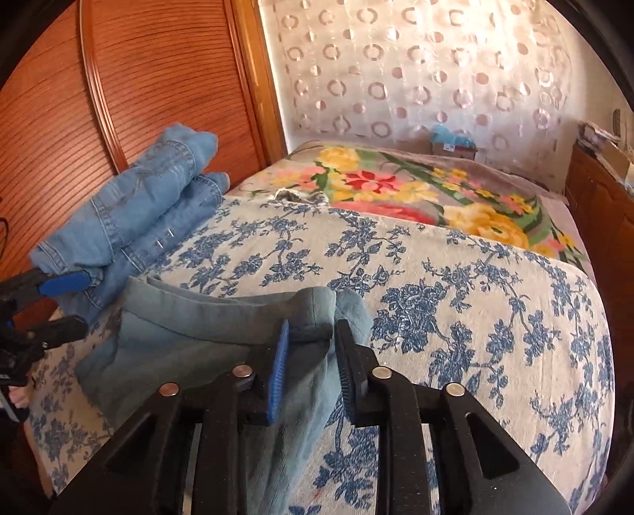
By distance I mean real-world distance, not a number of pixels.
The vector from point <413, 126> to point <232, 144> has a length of 130.6 cm.
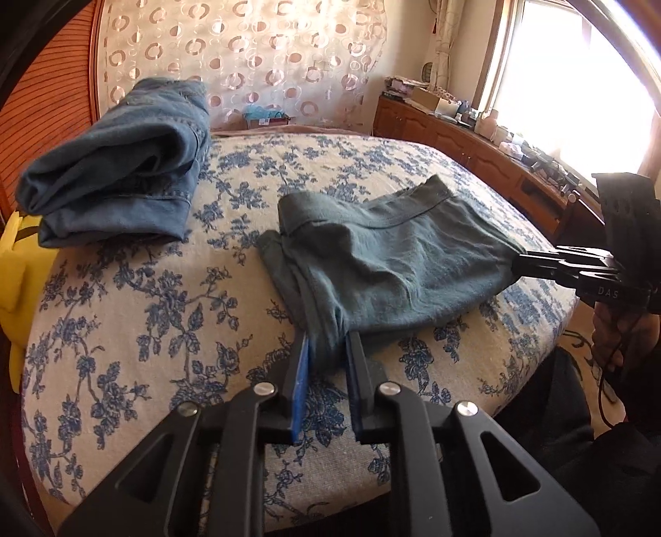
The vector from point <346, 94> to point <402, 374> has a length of 229.0 cm.
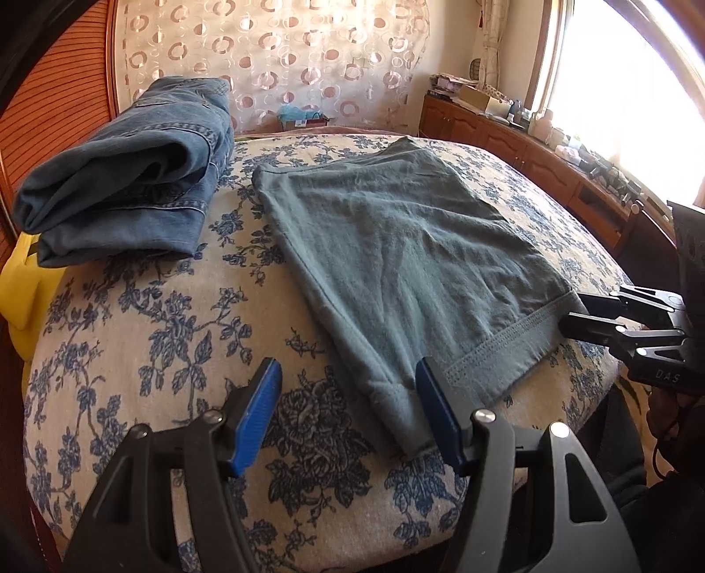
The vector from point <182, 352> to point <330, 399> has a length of 8.6 cm.
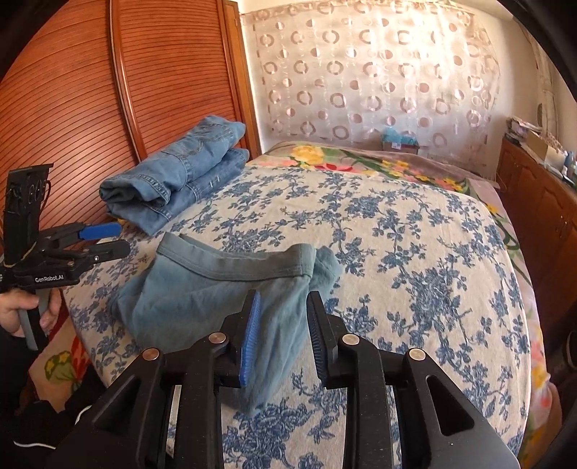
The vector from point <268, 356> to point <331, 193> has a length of 28.5 cm.
